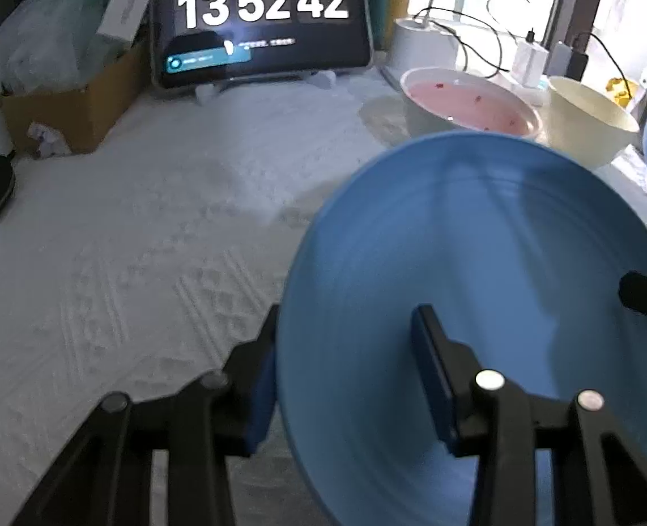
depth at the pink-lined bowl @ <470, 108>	0.274 m
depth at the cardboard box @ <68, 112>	0.215 m
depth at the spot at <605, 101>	0.272 m
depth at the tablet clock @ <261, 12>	0.291 m
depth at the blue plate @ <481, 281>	0.140 m
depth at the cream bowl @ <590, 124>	0.234 m
